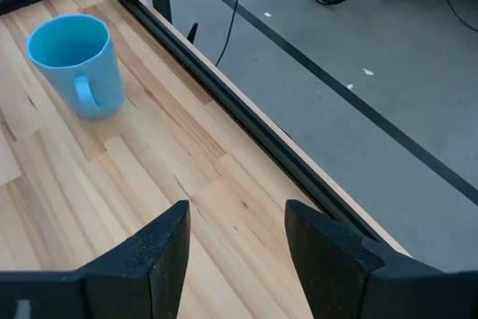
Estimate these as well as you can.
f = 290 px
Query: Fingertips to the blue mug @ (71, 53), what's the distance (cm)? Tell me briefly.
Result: It measures 35.2 centimeters.
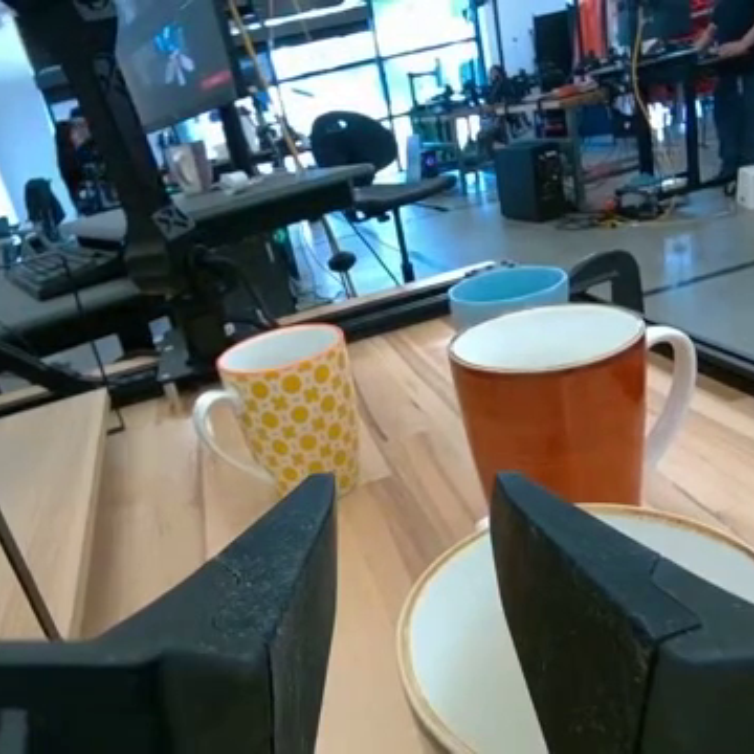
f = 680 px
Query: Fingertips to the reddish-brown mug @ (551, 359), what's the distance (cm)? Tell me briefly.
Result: It measures 21.7 centimeters.
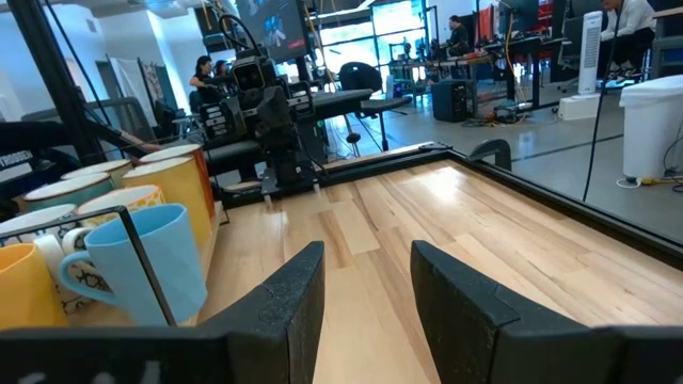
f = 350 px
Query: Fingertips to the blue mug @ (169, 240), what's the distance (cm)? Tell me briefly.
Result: It measures 24.6 centimeters.
